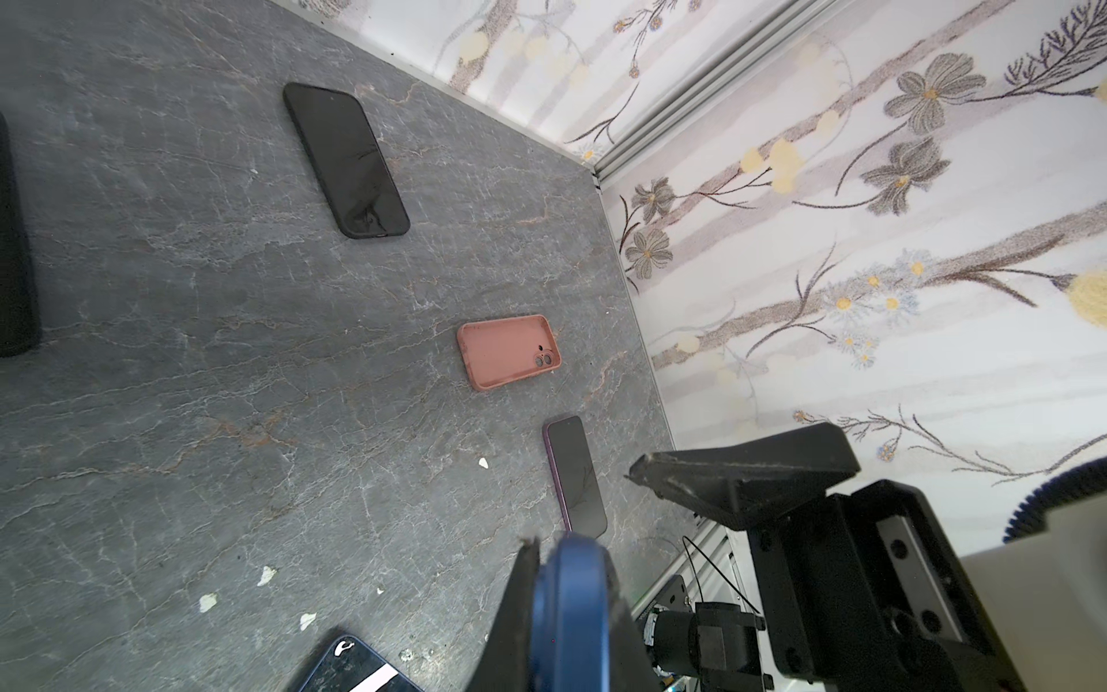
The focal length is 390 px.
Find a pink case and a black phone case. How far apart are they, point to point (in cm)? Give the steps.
Pink case: at (509, 347), depth ~ 48.6 cm
Black phone case: at (355, 234), depth ~ 37.6 cm
Difference in the image plane ~ 17.0 cm
Depth difference = 48.6 - 37.6 = 11.0 cm
Distance = sqrt(difference in the image plane**2 + depth difference**2) = sqrt(17.0**2 + 11.0**2) = 20.2 cm
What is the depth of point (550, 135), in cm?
76.3
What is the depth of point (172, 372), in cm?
25.7
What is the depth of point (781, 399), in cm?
69.6
